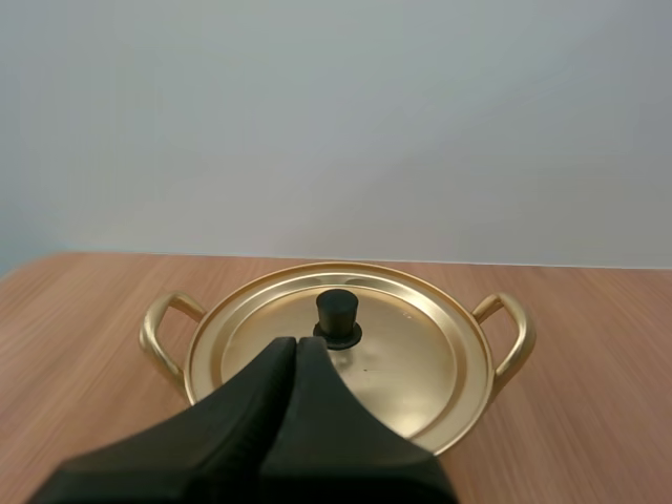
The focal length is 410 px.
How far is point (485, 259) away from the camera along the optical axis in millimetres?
442

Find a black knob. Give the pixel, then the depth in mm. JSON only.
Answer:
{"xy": [336, 313], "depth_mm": 214}

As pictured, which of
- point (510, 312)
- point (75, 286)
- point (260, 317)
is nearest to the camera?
point (510, 312)

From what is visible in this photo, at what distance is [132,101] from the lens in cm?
36.1

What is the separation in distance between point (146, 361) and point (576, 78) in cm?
41.8

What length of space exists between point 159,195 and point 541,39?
37.5 cm

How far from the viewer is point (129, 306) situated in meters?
0.369

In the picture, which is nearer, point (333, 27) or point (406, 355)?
point (406, 355)

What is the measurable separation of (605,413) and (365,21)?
33.7 centimetres

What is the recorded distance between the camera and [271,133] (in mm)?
375

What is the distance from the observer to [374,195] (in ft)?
1.330

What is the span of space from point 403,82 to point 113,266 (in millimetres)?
342

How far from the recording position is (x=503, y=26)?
1.058ft

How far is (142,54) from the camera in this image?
34.0 centimetres

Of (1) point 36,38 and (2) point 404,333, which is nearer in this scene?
(2) point 404,333

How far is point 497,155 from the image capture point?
0.380m

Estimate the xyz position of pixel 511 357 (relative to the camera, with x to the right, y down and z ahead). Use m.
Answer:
(0.086, 0.054, 0.207)

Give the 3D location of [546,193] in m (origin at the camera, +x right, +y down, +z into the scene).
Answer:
(0.200, -0.057, 0.400)
